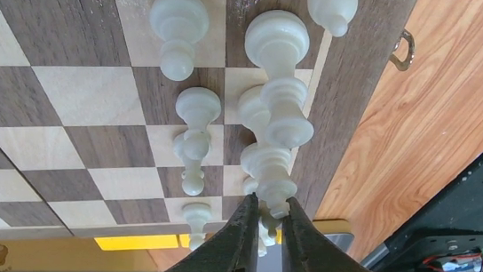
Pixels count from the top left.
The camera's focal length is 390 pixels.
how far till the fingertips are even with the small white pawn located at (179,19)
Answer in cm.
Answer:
~0.9 centimetres
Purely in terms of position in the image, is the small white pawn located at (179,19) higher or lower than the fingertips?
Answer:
Higher
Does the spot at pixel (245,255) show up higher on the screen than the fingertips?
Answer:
No
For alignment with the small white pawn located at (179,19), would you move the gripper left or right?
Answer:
Left
